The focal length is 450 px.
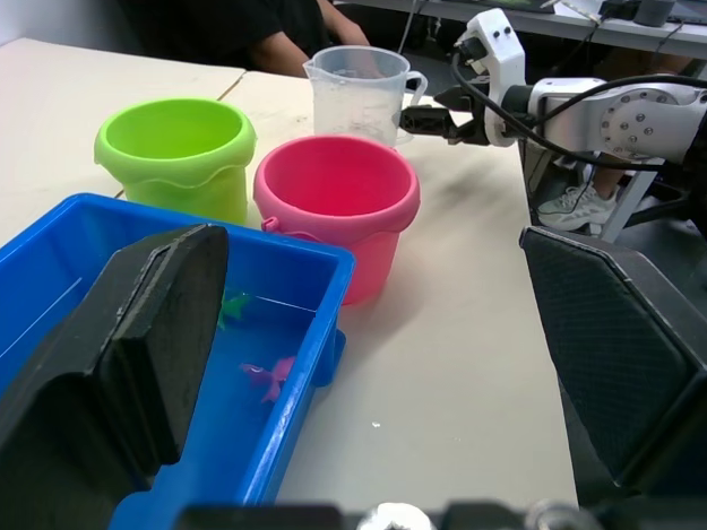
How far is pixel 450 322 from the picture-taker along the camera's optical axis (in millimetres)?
330

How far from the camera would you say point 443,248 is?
1.300ft

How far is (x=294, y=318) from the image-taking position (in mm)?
302

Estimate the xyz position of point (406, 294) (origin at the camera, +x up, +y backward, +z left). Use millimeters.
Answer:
(-23, -350, -42)

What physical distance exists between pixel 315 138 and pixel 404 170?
0.239ft

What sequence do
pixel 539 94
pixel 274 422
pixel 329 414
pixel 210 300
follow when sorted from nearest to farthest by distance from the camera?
1. pixel 210 300
2. pixel 274 422
3. pixel 329 414
4. pixel 539 94

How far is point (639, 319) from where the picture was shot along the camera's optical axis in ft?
0.209

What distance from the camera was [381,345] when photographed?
309mm

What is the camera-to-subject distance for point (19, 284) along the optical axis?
0.253 metres

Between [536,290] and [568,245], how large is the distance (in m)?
0.016

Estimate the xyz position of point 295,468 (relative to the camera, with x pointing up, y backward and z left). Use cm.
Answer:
(-11.0, -23.9, 3.1)

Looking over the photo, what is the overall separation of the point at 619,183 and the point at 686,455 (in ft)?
5.558

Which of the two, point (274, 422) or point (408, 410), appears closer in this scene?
point (274, 422)

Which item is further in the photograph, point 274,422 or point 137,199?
point 137,199

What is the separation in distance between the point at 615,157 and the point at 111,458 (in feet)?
1.437

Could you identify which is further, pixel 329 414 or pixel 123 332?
pixel 329 414

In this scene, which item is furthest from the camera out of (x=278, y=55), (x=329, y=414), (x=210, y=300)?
(x=278, y=55)

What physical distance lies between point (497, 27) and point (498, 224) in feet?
0.575

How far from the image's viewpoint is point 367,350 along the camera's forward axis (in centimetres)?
30.4

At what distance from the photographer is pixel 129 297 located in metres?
0.062

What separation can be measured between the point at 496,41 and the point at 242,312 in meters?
0.317

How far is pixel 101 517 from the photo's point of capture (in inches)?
2.43

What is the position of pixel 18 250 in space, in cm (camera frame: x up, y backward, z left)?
(0.8, -25.0, 19.2)
